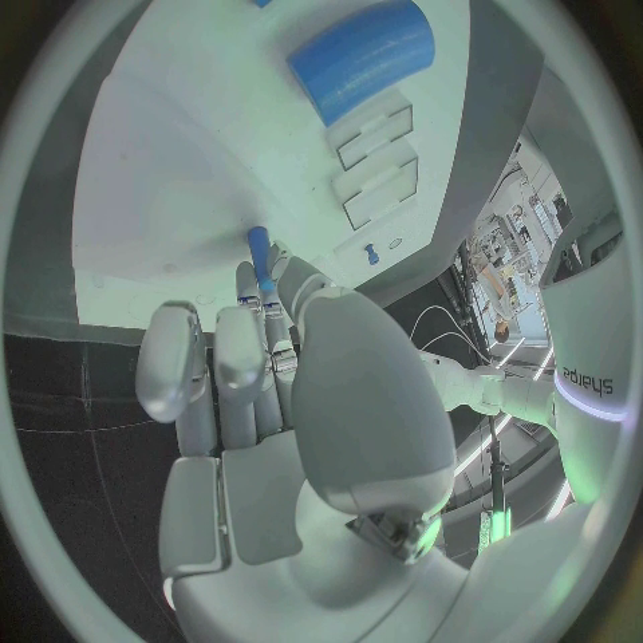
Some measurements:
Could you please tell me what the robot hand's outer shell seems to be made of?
Smooth, hard plastic
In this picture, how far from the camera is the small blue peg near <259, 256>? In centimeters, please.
12.5
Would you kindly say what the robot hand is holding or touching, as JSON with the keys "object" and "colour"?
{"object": "small cylindrical piece", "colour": "blue"}
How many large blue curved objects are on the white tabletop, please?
There is one large blue curved object on the tabletop.
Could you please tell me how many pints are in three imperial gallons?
There are 24 pints in three imperial gallons.
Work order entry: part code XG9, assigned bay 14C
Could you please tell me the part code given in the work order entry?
XG9
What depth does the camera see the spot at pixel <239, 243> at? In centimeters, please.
14.3
